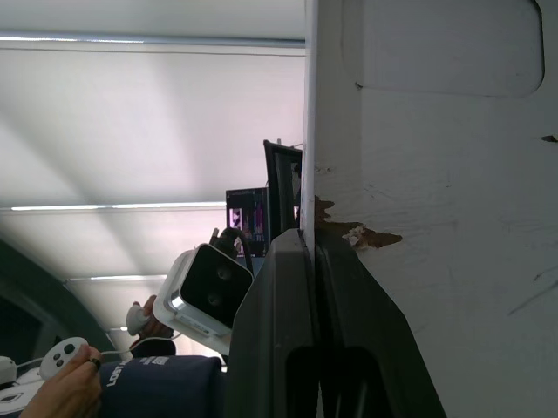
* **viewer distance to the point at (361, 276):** 7.2 cm.
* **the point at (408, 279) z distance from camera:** 11.5 cm.
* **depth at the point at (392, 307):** 6.7 cm.
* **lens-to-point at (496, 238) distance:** 11.9 cm.
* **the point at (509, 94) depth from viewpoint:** 13.4 cm.
